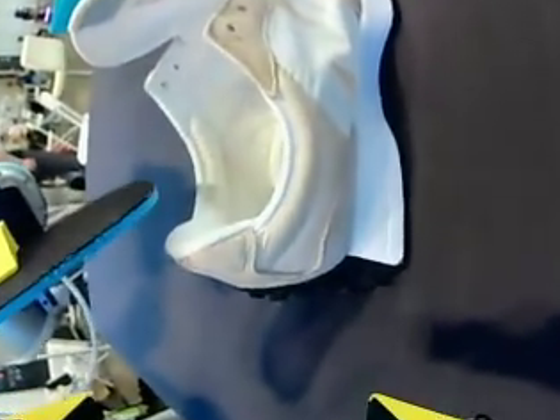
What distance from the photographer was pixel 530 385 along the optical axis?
5.68 inches

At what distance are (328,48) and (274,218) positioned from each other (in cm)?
9.4

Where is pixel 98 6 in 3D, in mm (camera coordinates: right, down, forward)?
(-77, -96, 138)

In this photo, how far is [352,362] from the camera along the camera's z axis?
236 mm

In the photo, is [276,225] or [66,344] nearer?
[276,225]

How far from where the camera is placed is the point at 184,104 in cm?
21.1

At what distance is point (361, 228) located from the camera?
0.646 feet

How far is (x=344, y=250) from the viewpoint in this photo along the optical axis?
0.637 feet

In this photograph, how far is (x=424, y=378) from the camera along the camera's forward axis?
0.637 ft

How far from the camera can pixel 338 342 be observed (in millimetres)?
247

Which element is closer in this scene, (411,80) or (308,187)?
(308,187)

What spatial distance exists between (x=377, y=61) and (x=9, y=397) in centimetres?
519.7

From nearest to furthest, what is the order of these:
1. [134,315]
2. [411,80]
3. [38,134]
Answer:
1. [411,80]
2. [134,315]
3. [38,134]

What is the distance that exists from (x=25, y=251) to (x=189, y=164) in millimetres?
253

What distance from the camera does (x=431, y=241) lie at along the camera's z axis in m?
0.199

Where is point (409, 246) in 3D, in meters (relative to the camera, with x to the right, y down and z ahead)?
(0.076, 0.019, 0.209)

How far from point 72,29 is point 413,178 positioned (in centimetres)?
20.0

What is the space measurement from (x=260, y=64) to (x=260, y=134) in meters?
0.078

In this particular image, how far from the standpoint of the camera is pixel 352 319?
23.8cm

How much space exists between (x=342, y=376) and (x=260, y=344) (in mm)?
94

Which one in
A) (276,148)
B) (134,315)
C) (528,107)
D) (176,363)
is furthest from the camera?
(134,315)

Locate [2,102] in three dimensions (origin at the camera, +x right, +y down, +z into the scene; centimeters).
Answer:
(-542.1, -242.8, 581.8)

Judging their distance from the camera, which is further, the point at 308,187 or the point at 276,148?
the point at 276,148
